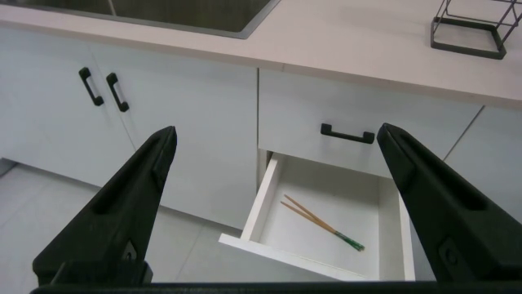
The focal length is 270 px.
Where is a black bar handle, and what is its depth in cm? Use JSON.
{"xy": [84, 72], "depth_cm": 62.5}
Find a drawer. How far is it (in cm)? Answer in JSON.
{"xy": [352, 198], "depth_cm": 75.0}
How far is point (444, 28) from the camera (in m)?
0.584
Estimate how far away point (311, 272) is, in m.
0.461
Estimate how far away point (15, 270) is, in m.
0.952
